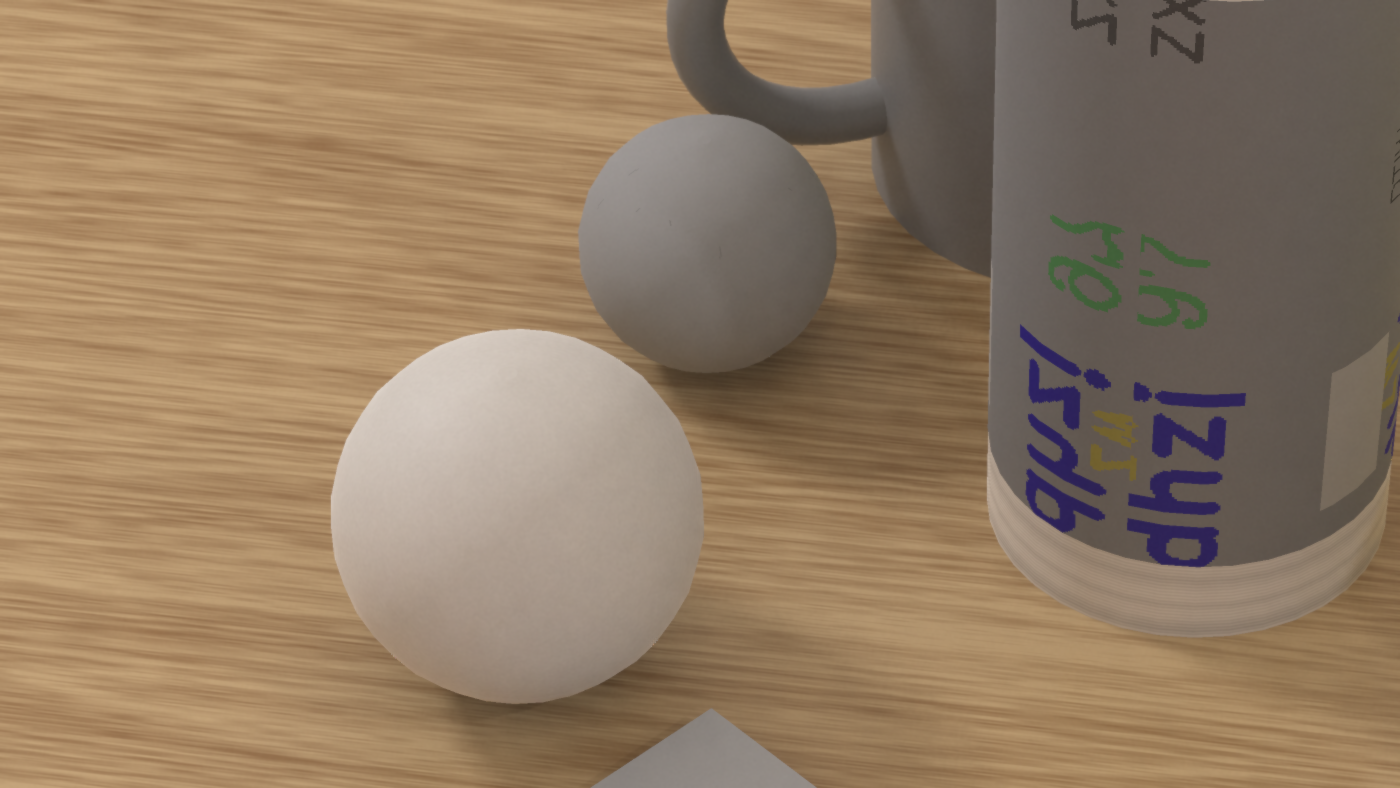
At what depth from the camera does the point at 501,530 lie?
646mm

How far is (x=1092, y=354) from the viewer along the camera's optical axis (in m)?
0.66

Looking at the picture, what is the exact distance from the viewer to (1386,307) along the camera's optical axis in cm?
66.5

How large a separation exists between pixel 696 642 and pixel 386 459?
0.07m

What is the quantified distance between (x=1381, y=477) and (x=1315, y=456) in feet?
0.08

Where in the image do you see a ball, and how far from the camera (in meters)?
(707,243), 0.714 meters

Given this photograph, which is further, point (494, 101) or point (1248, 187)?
point (494, 101)

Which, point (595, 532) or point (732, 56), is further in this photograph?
point (732, 56)

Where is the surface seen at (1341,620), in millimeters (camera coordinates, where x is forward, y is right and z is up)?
(693, 100, -35)

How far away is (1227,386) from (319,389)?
0.542 feet

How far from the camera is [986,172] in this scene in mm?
746

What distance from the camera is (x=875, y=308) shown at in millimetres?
755

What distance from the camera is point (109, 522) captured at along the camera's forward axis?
71.8cm

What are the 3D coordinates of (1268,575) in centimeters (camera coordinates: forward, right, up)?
(68.5, 8.8, -2.8)

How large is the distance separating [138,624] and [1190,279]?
0.18m

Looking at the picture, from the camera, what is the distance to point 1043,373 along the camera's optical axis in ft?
2.21

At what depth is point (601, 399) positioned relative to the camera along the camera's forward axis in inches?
25.84

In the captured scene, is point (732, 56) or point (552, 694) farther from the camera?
point (732, 56)
